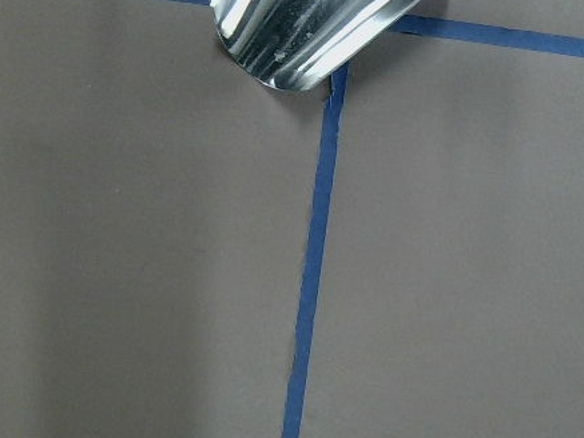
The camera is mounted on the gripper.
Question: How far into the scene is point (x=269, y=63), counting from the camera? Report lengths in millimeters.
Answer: I'd say 326 mm.

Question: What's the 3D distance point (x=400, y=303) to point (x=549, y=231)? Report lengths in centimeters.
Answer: I get 9.3 cm.

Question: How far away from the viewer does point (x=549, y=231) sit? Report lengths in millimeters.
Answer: Maybe 341 mm.

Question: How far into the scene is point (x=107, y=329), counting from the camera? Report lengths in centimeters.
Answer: Around 34.9 cm.

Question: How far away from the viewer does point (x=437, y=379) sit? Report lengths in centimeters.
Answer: I'd estimate 35.0 cm.

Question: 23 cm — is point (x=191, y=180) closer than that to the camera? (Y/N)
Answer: N

